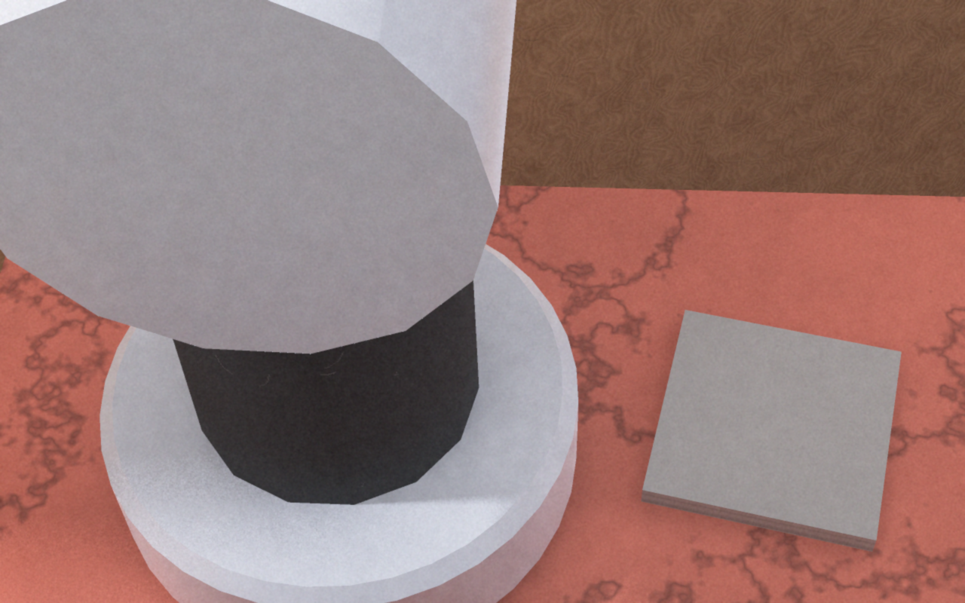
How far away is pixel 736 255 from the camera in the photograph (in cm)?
46.8

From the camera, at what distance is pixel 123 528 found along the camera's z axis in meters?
0.417

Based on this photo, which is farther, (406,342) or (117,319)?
(406,342)

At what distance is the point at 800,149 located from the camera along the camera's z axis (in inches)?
33.61

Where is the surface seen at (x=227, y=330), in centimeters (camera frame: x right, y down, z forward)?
(-4.8, 0.6, 29.8)

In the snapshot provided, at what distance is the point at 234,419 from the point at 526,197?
154mm

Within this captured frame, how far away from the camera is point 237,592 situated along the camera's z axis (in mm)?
370

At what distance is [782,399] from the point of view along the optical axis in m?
0.429

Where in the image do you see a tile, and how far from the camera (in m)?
(775, 430), 0.423 m

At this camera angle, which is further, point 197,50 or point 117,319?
point 117,319

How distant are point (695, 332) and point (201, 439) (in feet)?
0.467

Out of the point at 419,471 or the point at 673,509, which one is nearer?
the point at 419,471

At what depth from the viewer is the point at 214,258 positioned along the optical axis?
281 mm

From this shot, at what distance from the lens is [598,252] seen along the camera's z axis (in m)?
0.470

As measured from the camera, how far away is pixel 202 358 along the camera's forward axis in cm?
34.5

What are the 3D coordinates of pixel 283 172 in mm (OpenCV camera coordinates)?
(-33, -21, 261)

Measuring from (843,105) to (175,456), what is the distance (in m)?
0.540

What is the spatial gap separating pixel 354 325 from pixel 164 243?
0.128 ft
